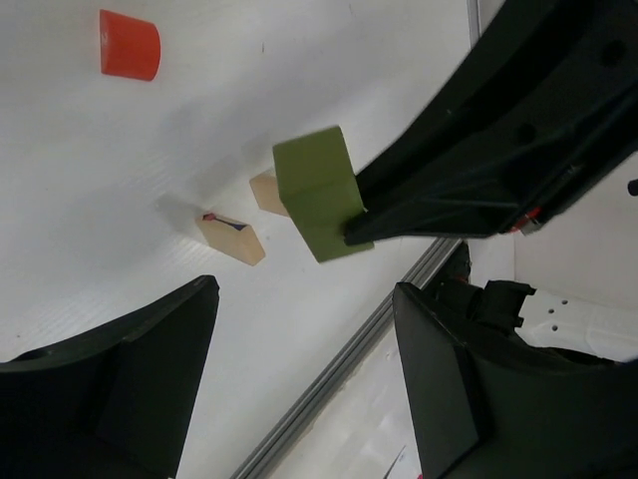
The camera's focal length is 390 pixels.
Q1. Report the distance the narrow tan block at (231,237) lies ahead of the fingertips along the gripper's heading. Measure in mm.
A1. 97 millimetres

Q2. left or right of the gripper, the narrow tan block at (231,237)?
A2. left

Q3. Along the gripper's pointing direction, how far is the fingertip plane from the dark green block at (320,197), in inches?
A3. 1.2 inches

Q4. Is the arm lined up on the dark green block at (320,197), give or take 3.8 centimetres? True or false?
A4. true

